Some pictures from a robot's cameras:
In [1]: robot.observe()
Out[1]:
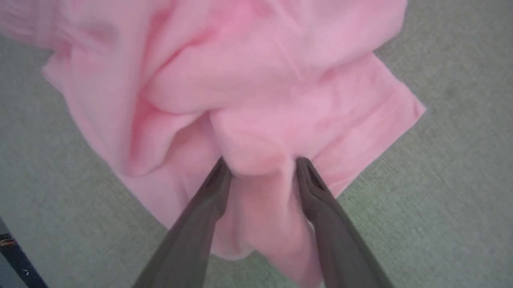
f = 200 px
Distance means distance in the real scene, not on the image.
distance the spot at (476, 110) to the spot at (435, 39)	0.048 meters
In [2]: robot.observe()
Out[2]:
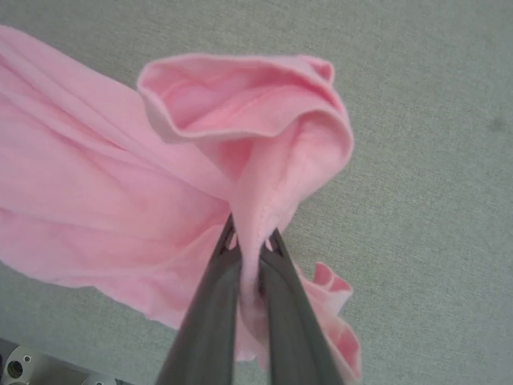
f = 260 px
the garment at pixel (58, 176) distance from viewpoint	0.155 meters
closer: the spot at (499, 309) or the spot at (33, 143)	the spot at (33, 143)
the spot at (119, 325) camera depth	0.179 meters
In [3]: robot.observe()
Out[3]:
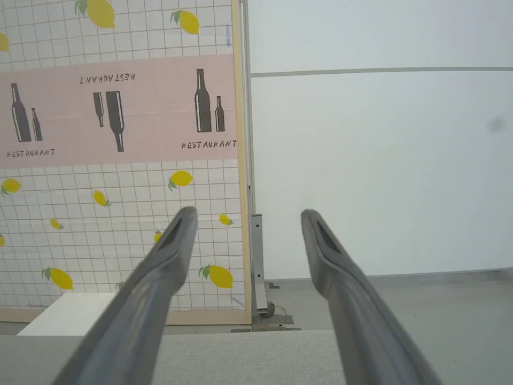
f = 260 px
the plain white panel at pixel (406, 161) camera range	0.894 meters
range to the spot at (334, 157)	0.889 meters
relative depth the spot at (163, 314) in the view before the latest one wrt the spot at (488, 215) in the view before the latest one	-0.043 meters
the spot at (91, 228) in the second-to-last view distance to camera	0.159 meters
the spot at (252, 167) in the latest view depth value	0.874 meters
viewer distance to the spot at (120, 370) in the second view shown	0.182 meters
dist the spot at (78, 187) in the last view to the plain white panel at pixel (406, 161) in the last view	1.041 meters
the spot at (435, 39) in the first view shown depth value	0.115 meters
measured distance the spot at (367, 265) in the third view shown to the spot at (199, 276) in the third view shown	0.599 meters
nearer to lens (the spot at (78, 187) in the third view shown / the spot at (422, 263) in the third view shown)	the spot at (78, 187) in the third view shown
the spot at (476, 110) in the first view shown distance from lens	0.107 meters
